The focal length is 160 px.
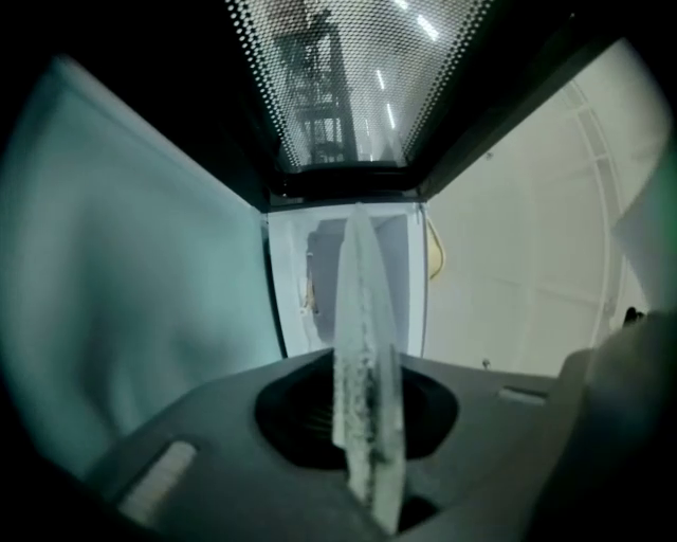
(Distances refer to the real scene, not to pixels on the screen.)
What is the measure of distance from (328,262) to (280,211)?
26.5cm

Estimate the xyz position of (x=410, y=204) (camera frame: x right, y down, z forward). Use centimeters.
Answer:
(9.7, -9.5, 21.6)

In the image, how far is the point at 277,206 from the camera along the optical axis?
18.7 cm

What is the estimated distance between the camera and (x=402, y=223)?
236 millimetres

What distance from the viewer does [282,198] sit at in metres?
0.166

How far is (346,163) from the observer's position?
0.138 metres

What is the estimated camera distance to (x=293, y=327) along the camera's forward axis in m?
0.234

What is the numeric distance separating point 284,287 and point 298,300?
2.9cm

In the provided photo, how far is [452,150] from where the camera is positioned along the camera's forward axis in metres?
0.100

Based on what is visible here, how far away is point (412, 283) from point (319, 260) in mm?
284

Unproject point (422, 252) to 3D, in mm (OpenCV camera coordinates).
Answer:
(118, -25, 227)

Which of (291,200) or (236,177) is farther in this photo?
(291,200)

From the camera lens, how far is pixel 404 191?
172 mm

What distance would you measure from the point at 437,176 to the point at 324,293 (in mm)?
391

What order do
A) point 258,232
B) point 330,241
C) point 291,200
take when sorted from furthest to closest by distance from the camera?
point 330,241, point 258,232, point 291,200

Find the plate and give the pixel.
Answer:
(360,348)

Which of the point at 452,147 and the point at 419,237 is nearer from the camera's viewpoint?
the point at 452,147

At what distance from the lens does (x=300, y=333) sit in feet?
0.778
